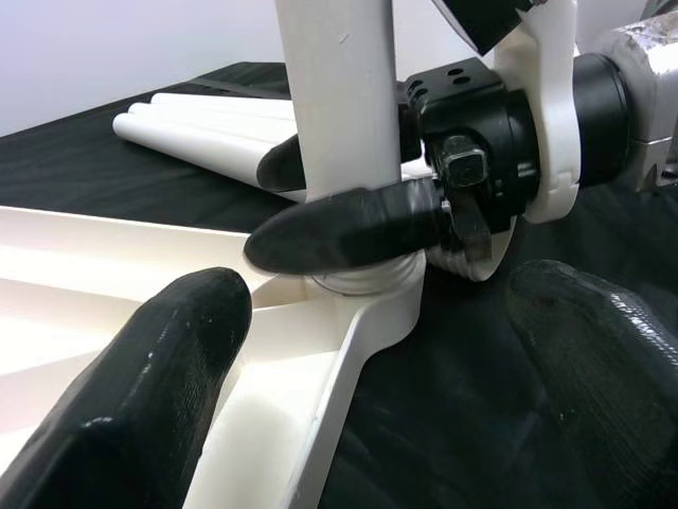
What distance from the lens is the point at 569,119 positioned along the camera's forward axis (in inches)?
5.03

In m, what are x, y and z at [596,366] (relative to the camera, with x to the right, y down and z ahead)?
(0.041, 0.018, 0.068)

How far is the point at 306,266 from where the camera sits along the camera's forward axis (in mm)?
139

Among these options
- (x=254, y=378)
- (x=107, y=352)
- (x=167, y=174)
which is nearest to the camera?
(x=107, y=352)

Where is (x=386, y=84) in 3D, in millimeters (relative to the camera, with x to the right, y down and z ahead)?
(13, -51, 128)

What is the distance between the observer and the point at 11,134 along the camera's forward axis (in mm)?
462

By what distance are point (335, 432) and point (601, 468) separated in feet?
0.321

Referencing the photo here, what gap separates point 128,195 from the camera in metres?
0.329

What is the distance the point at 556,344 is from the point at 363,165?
0.080m

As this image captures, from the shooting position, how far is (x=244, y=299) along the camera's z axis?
9.5cm

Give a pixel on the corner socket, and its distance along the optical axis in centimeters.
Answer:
[366,286], 16.5 centimeters

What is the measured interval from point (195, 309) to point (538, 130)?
4.49 inches

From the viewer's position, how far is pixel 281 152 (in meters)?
0.187

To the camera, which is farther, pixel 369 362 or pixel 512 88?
pixel 369 362

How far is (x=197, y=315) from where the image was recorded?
72 millimetres

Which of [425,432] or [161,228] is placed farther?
[161,228]

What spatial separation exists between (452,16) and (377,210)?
0.054 m

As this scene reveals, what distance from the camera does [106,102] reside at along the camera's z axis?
1.699ft
